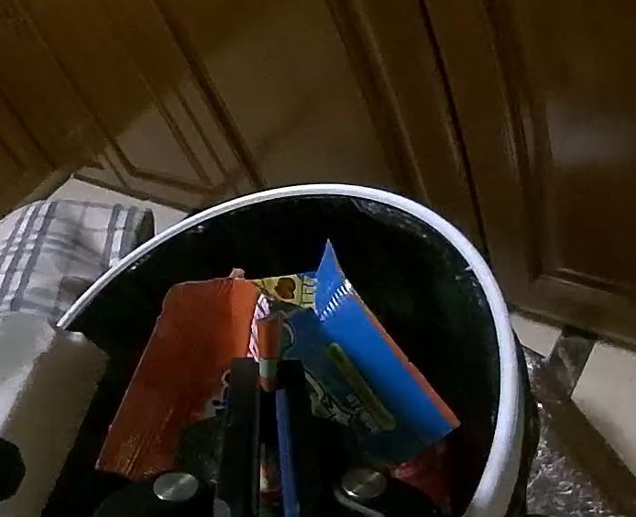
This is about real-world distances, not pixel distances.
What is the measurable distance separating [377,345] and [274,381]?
1.35 inches

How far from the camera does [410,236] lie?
0.209 metres

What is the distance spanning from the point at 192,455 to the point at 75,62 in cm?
104.5

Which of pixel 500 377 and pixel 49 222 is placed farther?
pixel 49 222

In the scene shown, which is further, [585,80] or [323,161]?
[323,161]

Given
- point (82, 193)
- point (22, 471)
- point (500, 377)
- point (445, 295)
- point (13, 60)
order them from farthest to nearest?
1. point (82, 193)
2. point (13, 60)
3. point (445, 295)
4. point (500, 377)
5. point (22, 471)

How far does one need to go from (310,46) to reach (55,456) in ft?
1.732

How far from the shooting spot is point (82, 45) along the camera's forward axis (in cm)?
88.5

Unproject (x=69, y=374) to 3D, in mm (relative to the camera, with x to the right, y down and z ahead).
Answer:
(-73, 35, 155)

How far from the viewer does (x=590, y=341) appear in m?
0.656

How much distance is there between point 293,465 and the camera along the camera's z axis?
0.088m

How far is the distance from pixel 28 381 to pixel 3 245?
27.3cm

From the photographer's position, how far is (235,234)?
10.18 inches

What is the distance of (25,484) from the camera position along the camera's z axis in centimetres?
13.7

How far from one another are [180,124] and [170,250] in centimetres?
68.7

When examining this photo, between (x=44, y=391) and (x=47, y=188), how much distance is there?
5.246 feet

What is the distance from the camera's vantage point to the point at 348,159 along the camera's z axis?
698 millimetres

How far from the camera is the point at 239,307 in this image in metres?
0.141

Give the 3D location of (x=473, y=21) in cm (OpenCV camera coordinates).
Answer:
(13.7, -19.9, 44.1)

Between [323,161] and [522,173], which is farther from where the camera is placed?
[323,161]

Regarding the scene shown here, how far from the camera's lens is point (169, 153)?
1.004m

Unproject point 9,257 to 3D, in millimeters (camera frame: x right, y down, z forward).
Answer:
(-213, 1, 351)

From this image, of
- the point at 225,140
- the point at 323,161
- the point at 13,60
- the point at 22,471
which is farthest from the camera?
the point at 13,60
